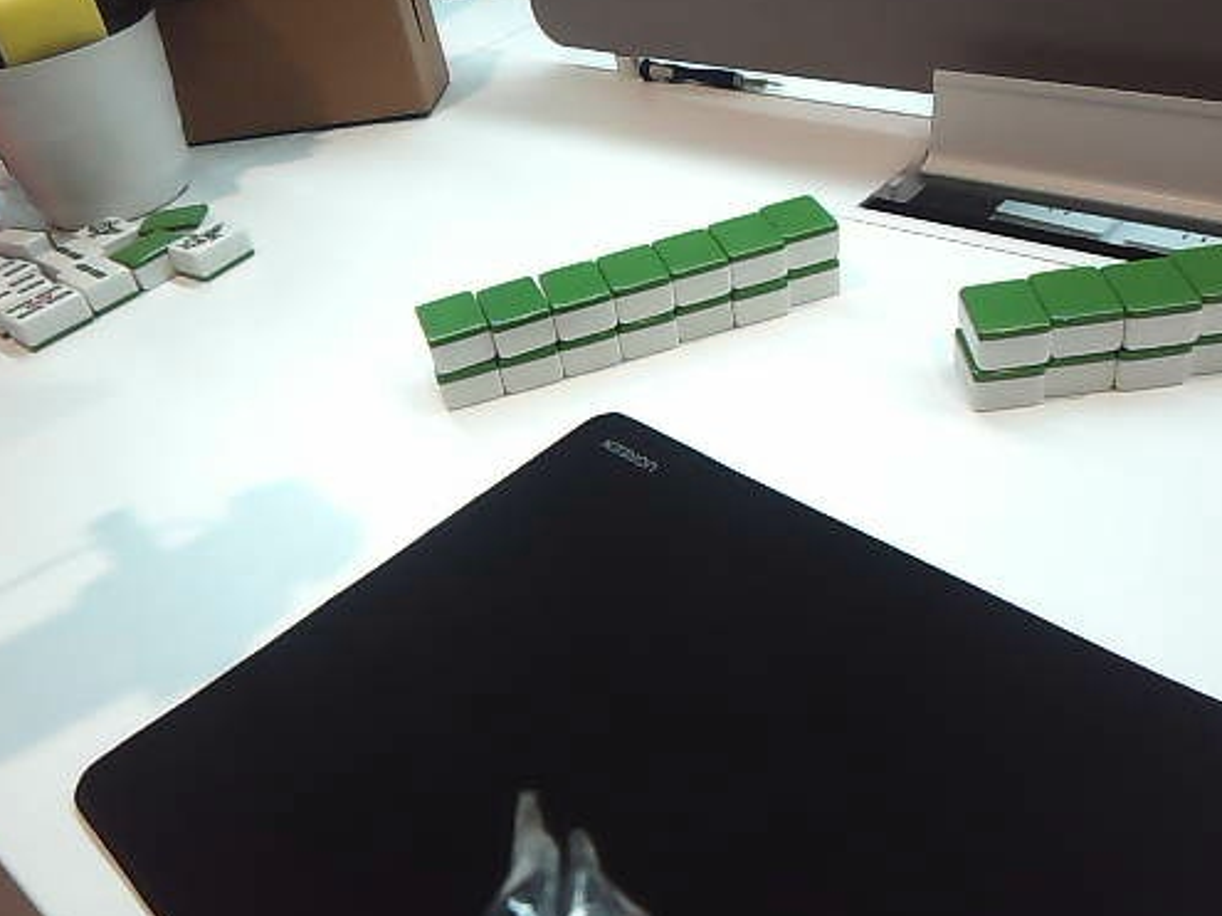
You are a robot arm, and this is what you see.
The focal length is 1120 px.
Question: will need to grip the white plant pot, how wide is it
Answer: 128 mm

